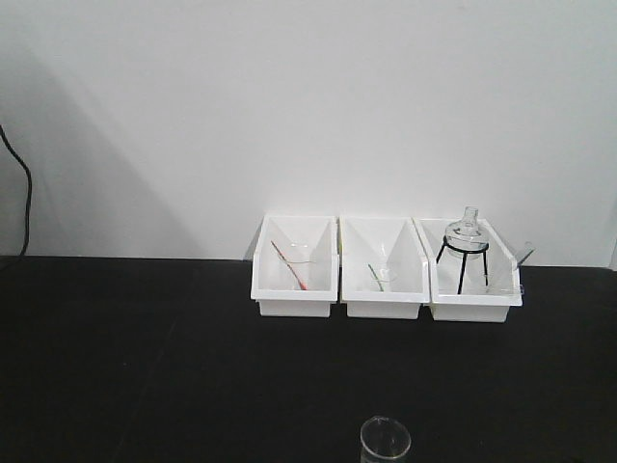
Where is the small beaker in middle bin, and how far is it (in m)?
(379, 283), 0.967 m
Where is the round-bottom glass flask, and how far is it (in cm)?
(464, 237), 92.0 cm
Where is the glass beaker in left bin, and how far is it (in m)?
(296, 258), 1.043 m
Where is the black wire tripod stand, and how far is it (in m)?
(484, 250), 0.945 m
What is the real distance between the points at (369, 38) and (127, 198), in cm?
60.0
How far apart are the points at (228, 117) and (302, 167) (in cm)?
17.8
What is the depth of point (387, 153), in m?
0.962
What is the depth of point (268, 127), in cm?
95.2
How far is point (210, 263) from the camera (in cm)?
106.1
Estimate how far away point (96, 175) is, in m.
1.011
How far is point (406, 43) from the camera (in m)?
0.882
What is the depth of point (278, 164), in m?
0.985
